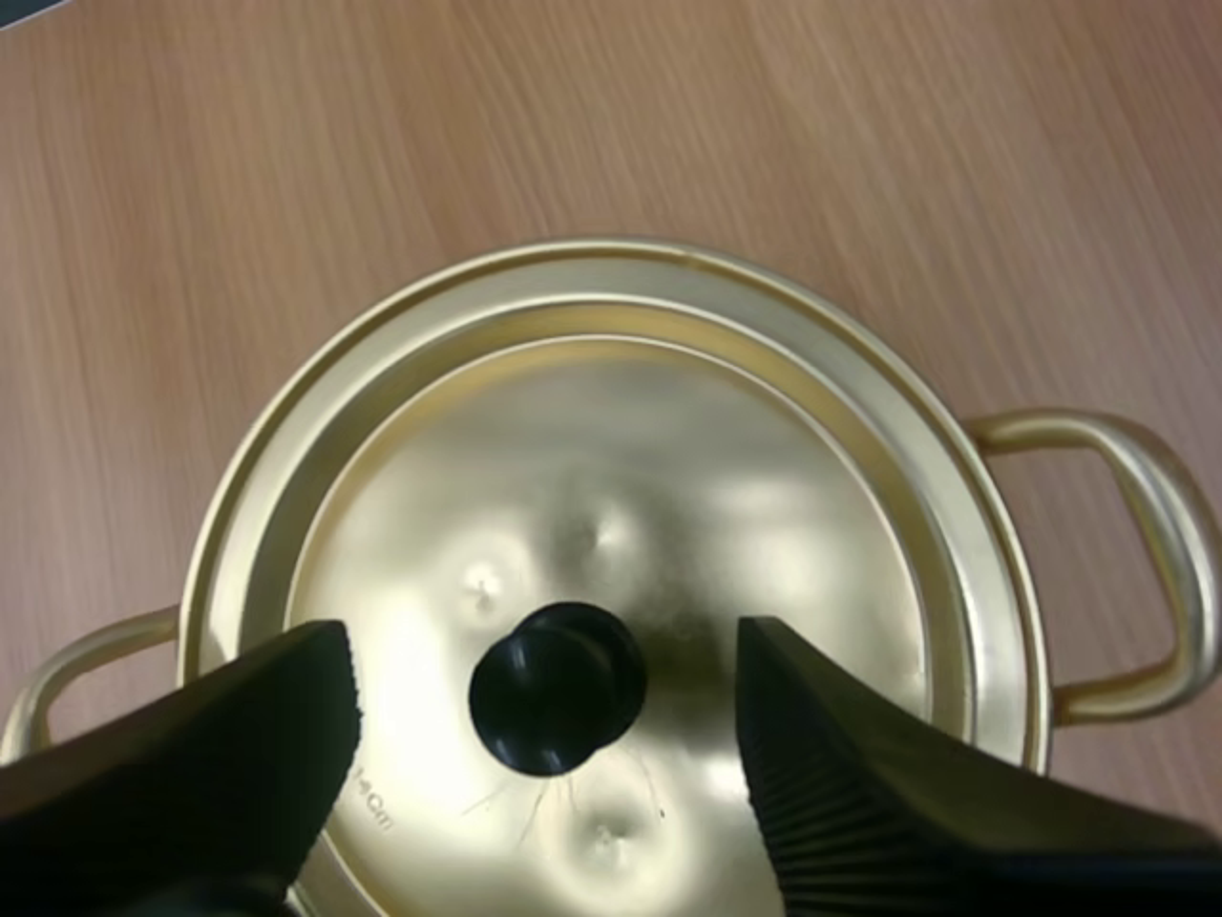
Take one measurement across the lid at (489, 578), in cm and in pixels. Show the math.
Physical size ≈ 17.2 cm
Endpoints: (189, 578), (1024, 578)
Size in pixels = 1024 - 189 = 835 px
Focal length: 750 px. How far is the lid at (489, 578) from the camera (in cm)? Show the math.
Distance from the camera = focal length · physical size / size in pixels = 750 · 17.2 / 835 = 15.4 cm
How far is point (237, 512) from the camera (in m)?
0.166
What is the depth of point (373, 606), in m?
0.164
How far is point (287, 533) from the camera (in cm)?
16.7
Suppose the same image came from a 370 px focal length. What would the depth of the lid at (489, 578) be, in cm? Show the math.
Distance from the camera = focal length · physical size / size in pixels = 370 · 17.2 / 835 = 7.6 cm
